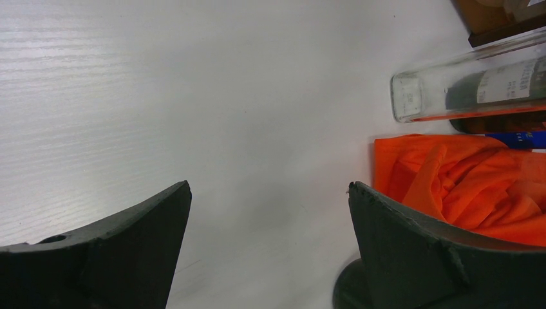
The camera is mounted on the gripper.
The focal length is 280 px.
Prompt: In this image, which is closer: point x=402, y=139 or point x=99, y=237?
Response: Point x=99, y=237, I think.

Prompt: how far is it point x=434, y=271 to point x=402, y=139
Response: About 9.0 inches apart.

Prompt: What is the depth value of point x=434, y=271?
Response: Maybe 2.8 inches.

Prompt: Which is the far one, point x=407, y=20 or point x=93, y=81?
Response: Farther: point x=407, y=20

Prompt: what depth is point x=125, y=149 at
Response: 7.2 inches, roughly.

